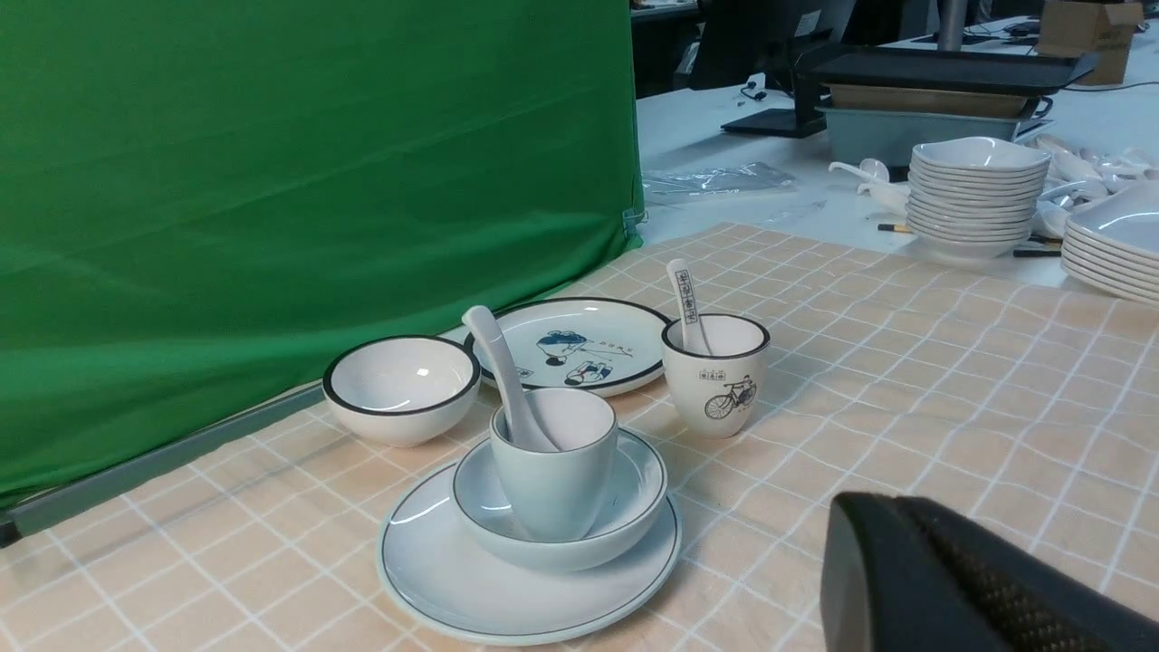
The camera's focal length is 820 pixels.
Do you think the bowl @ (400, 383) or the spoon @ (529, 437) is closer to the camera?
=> the spoon
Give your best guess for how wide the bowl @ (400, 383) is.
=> around 0.108m
